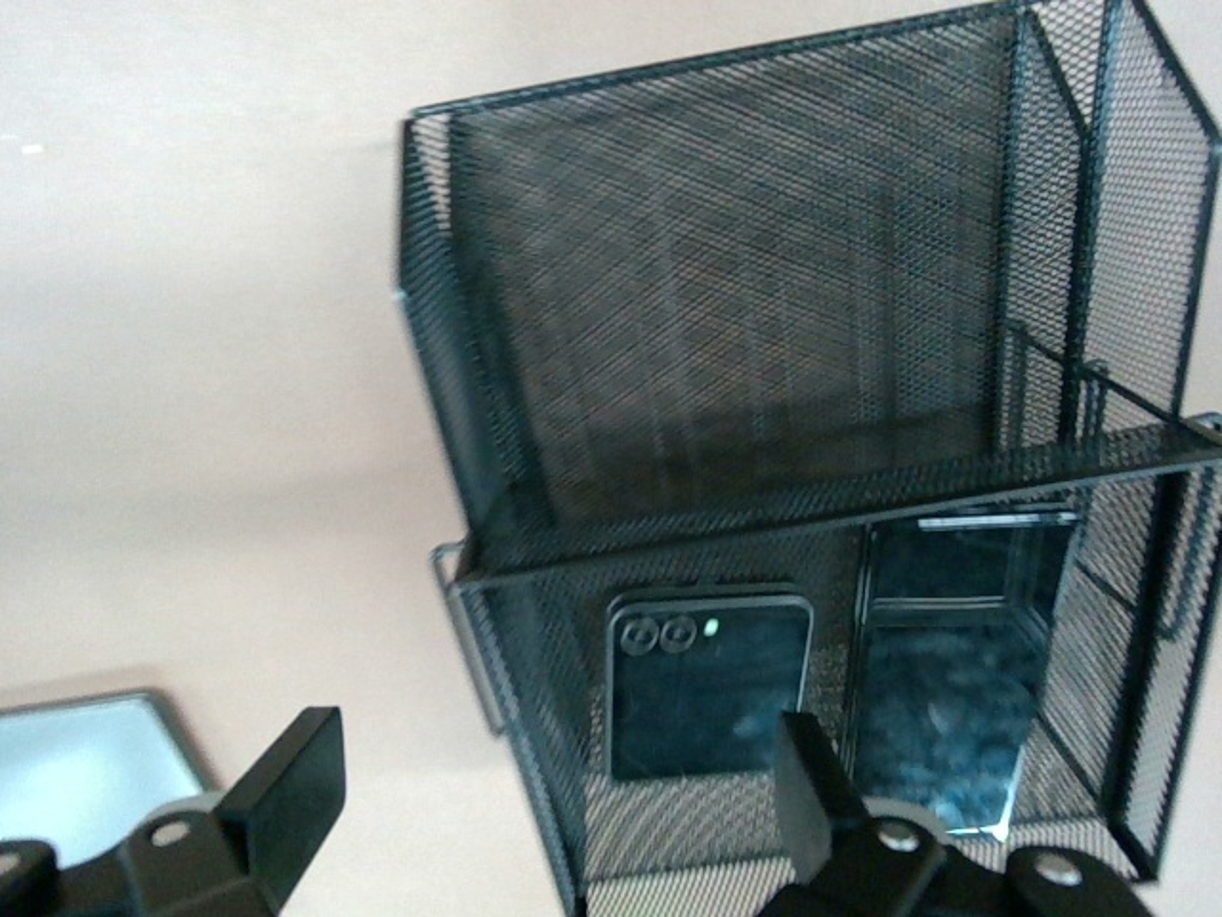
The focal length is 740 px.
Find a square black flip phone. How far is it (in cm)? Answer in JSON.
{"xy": [713, 679], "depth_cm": 26.6}
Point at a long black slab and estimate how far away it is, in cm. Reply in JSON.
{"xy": [961, 660], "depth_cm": 26.8}
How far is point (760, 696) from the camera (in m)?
0.271
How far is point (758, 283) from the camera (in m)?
0.344
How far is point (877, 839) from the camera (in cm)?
10.5
